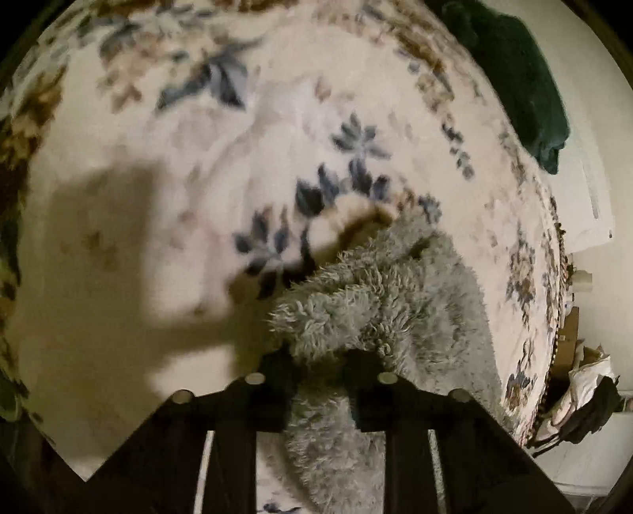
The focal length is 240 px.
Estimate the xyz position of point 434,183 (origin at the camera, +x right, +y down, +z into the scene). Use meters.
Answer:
(0.110, -0.081, 0.200)

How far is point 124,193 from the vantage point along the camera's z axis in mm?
91

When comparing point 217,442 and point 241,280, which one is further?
point 241,280

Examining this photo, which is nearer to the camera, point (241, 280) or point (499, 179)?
point (241, 280)

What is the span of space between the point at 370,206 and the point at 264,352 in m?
0.116

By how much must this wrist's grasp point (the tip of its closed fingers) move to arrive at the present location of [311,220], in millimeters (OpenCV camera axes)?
(-4, -63, 8)

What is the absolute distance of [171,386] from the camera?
99 mm

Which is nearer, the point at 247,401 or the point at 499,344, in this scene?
the point at 247,401

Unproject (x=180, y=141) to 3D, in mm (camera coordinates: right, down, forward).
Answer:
(-76, -70, 104)

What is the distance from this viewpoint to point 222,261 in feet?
0.375

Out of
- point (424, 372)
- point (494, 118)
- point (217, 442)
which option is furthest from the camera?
point (494, 118)

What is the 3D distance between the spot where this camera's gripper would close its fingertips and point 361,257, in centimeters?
4.7

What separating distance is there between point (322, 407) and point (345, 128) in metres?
0.178

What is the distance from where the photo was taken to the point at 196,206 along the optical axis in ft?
0.357

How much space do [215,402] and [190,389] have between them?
2.28 inches

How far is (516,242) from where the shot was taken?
13.12 inches

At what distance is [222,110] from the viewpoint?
0.374 feet

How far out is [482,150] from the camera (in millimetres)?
288

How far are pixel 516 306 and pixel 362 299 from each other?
1.309ft

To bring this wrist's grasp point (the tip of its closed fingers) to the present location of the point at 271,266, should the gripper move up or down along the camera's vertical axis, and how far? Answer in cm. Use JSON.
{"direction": "up", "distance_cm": 3.6}

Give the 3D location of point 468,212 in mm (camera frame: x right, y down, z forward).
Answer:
(173, -64, 233)

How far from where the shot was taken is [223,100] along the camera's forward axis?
0.115m

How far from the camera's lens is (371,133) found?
0.542ft

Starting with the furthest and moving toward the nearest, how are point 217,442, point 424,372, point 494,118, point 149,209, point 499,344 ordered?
point 494,118 → point 499,344 → point 424,372 → point 149,209 → point 217,442

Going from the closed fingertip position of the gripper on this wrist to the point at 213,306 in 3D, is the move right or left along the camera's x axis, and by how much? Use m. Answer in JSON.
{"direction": "left", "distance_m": 0.053}

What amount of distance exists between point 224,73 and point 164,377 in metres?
0.191

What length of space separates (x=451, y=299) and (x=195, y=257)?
0.157m
